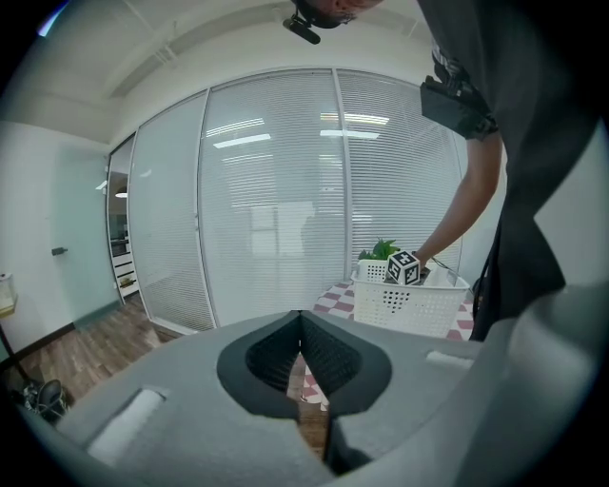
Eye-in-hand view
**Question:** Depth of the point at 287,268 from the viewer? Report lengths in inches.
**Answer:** About 38.3 inches.

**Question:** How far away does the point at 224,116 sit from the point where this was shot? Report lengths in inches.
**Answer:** About 33.0 inches.

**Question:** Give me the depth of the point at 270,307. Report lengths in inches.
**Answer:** About 39.9 inches from the camera.

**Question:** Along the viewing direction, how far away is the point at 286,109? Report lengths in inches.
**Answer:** Depth: 32.7 inches.

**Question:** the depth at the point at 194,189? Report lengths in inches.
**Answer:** 35.5 inches.

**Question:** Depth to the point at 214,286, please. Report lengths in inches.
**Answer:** Looks like 39.7 inches.

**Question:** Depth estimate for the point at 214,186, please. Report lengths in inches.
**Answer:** 35.9 inches from the camera.

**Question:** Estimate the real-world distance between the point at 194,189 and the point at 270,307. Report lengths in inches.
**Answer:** The distance is about 41.9 inches.

